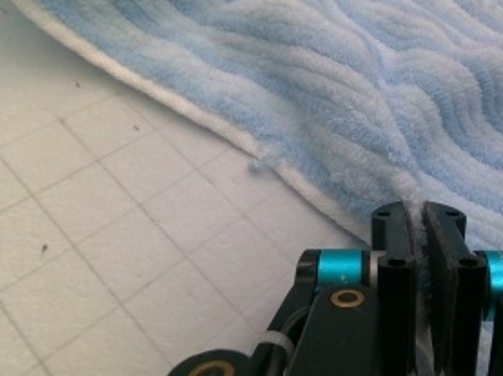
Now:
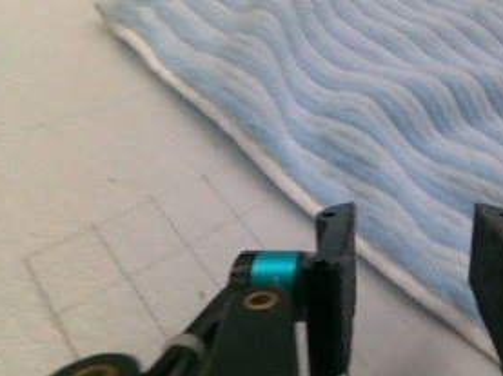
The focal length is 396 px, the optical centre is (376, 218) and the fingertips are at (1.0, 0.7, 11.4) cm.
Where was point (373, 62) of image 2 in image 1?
out of view
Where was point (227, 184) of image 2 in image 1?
[88, 125]
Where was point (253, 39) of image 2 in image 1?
out of view
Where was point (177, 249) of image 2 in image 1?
[19, 201]
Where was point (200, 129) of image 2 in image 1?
[60, 68]
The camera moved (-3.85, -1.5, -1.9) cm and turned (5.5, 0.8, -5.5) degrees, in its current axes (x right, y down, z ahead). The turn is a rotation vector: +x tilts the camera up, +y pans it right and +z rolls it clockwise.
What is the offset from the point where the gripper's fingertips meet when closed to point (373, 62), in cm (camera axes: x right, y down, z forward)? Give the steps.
In image 1: out of view, so can't triangulate
Depth ≈ 20.7 cm
Right of the camera = (x - centre x) × depth / focal length = (373 - 376) × 20.7 / 396 = -0.2 cm
Down from the camera = (y - centre y) × depth / focal length = (62 - 218) × 20.7 / 396 = -8.2 cm
Offset = (right, down, depth) - fingertips = (-0.2, -8.2, 20.7) - (1.0, 0.7, 11.4) = (-1.2, -8.9, 9.3) cm
Between the fingers? no
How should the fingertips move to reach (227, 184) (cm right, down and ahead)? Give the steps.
In image 1: (88, 125)
Lens distortion: small
Without the rotation = (88, 125) rotated by (-5.5, -0.8, 5.5) degrees = (94, 137)
Disparity in x = 94 - 227 = -133 px
Pixels from centre = 94 - 376 = -282 px
Depth = (focal length × move right - pixels from centre × move ahead) / disparity = (396 × (-3.85) - (-282) × (-1.9)) / (-133) = (-1524.6 - 535.8) / (-133) = -2060.4 / (-133) = 15.5 cm
Right of the camera = (x - centre x) × depth / focal length = (227 - 376) × 15.5 / 396 = -5.8 cm
Down from the camera = (y - centre y) × depth / focal length = (184 - 218) × 15.5 / 396 = -1.3 cm
Offset = (right, down, depth) - fingertips = (-5.8, -1.3, 15.5) - (1.0, 0.7, 11.4) = (-6.8, -2.0, 4.1) cm
Between the fingers? no
